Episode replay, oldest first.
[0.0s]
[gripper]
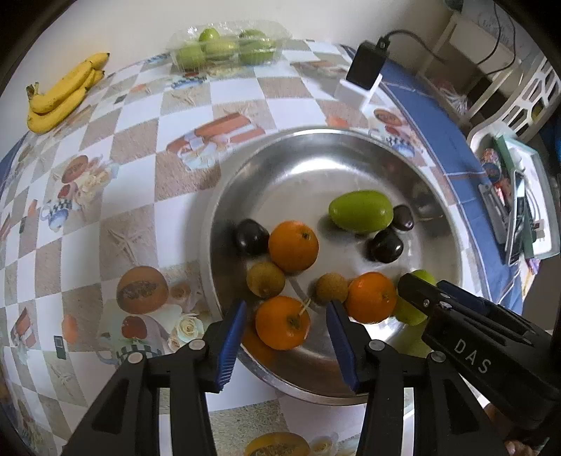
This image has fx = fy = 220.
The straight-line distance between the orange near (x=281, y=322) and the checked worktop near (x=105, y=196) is 21 cm.
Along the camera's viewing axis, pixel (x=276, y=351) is 14 cm out.
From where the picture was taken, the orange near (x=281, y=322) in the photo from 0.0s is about 13 cm away.
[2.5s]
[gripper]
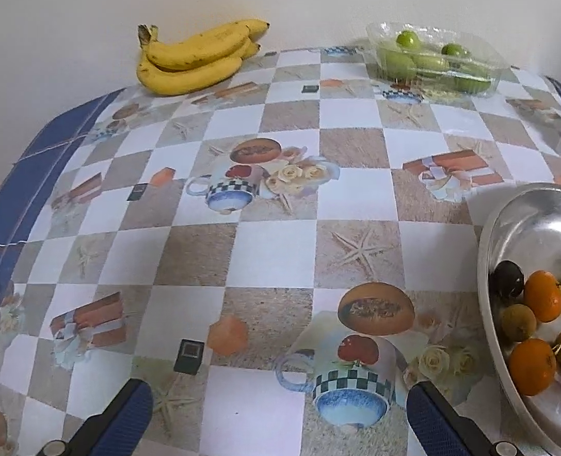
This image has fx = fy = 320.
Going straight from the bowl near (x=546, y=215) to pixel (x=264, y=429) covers 29 cm.
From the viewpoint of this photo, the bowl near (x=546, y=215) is 21 cm away.
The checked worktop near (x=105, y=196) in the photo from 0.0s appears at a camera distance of 16 cm.
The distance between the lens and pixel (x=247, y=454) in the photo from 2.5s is 16 cm.
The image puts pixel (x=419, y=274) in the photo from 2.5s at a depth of 21 cm.
